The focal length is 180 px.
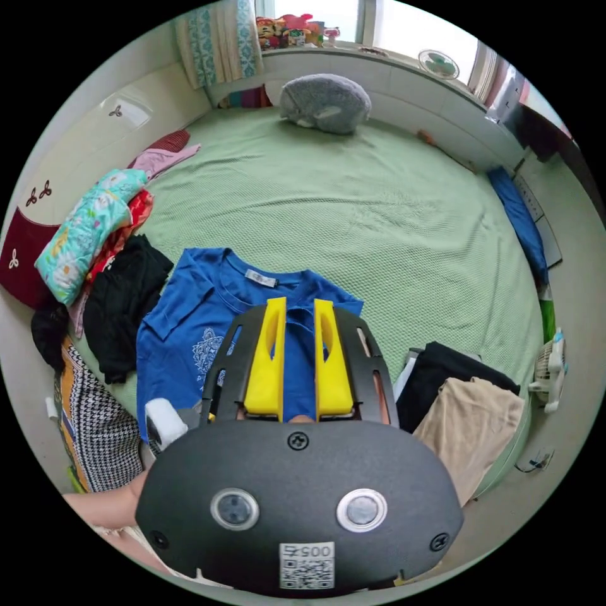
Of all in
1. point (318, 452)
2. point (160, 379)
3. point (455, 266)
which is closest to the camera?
point (318, 452)

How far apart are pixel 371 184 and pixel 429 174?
0.33 m

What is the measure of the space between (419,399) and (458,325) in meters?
0.22

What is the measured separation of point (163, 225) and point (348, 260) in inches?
22.03

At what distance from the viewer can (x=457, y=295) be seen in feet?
1.07

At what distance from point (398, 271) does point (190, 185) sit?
70.9cm

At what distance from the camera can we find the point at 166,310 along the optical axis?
0.31 metres

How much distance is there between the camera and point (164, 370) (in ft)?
0.97

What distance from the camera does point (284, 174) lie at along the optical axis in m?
0.45

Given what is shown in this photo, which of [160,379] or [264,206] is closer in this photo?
[160,379]

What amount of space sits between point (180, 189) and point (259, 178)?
0.31m

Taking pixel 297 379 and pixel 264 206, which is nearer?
pixel 297 379

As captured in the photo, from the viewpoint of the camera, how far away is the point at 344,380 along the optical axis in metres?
0.07

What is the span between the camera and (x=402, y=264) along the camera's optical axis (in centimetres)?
34.7

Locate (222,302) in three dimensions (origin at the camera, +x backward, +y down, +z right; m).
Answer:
(-0.333, -0.008, -0.166)

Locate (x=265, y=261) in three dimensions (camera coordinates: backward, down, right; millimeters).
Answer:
(-355, -94, -82)

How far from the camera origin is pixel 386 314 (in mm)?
322

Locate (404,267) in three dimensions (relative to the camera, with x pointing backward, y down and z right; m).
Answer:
(-0.346, -0.084, 0.219)

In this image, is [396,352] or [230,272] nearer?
[396,352]

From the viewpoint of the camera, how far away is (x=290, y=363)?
0.990 feet

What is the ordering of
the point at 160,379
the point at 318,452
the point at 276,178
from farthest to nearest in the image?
1. the point at 276,178
2. the point at 160,379
3. the point at 318,452

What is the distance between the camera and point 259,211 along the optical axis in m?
0.40

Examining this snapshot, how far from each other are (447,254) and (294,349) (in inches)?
17.53
